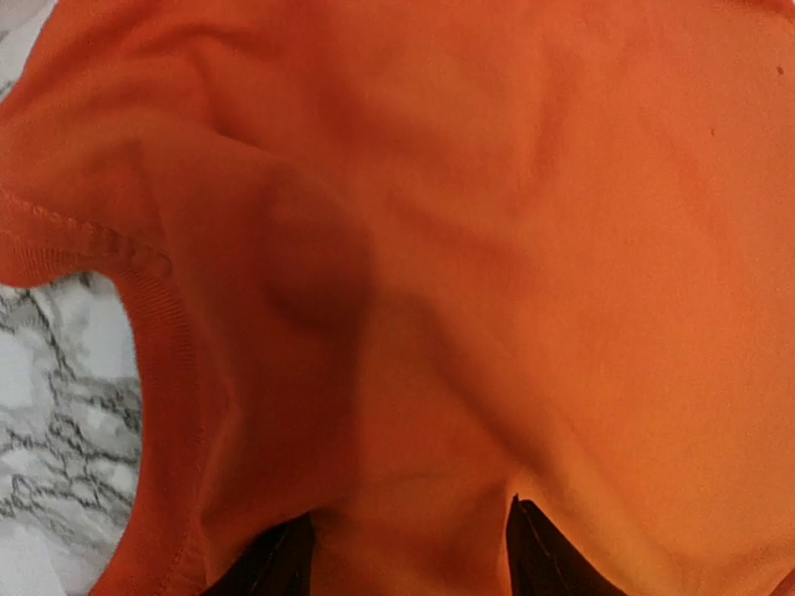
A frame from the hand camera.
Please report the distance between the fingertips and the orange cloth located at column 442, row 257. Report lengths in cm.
approx. 6.4 centimeters

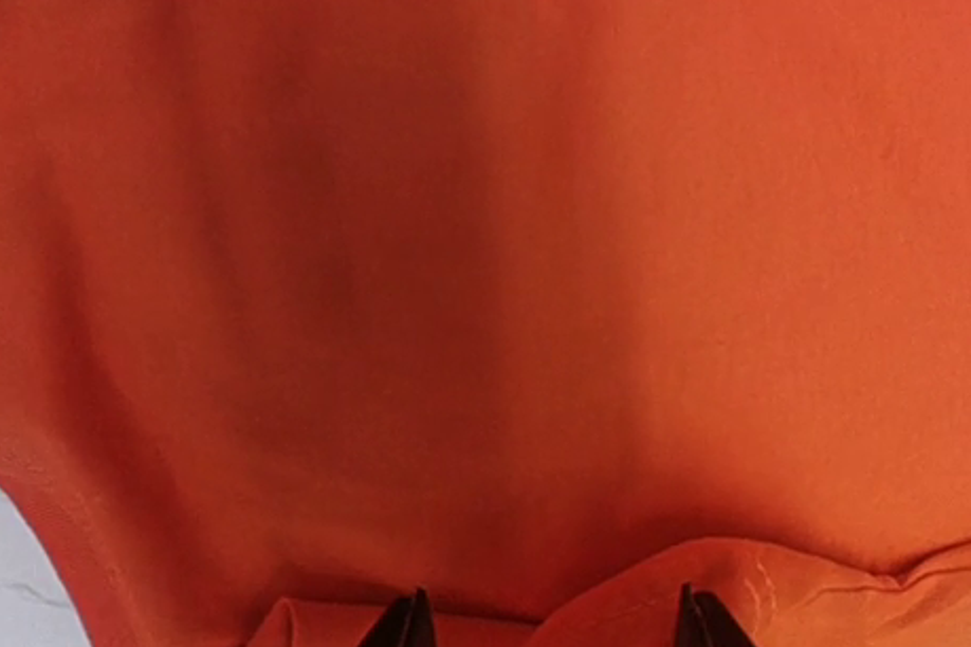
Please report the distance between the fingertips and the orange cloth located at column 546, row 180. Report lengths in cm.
approx. 7.1 centimeters

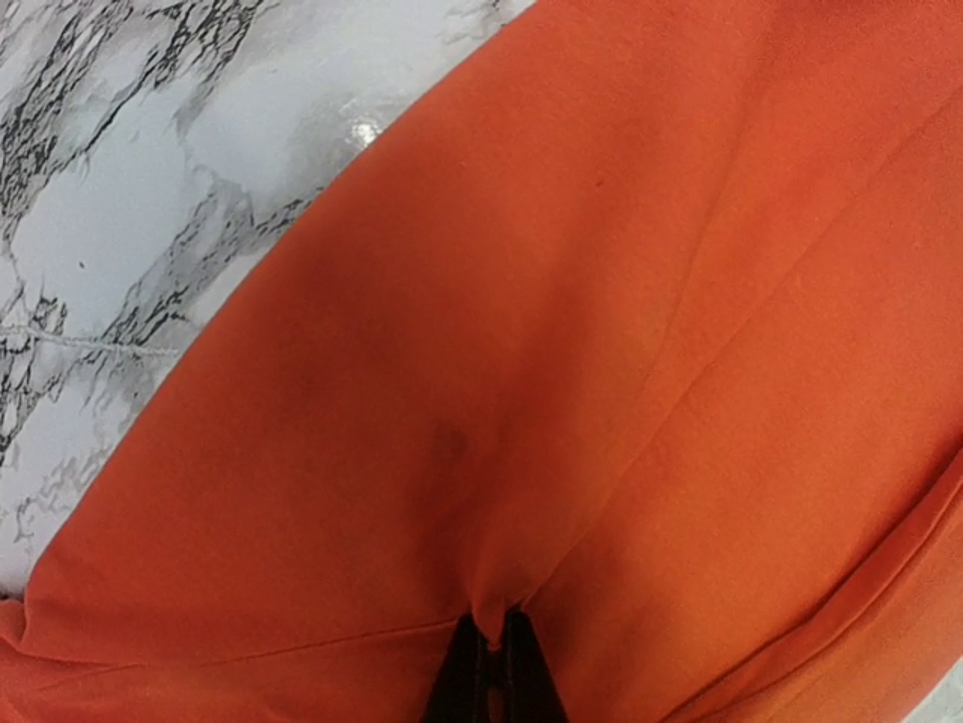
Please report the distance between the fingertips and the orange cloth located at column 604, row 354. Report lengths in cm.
approx. 6.0 centimeters

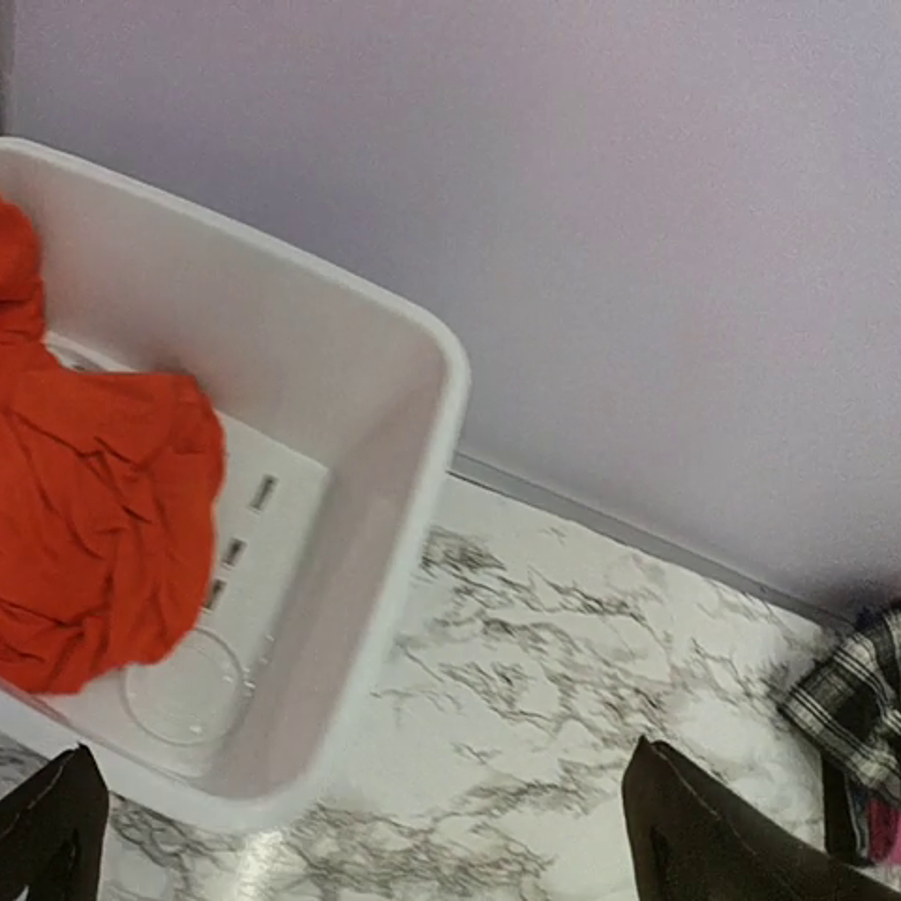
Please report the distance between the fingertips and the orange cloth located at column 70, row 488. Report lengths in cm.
approx. 30.0 centimeters

